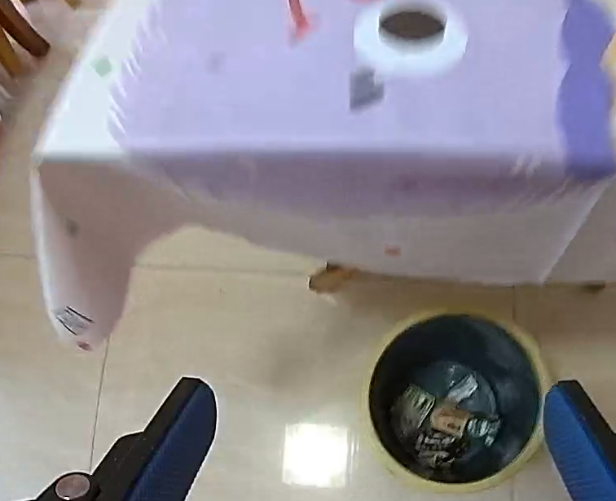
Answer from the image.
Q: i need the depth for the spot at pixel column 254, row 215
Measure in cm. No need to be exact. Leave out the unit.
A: 31
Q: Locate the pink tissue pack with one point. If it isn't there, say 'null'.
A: null
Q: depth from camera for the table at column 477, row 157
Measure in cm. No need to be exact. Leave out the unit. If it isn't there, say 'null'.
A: 23
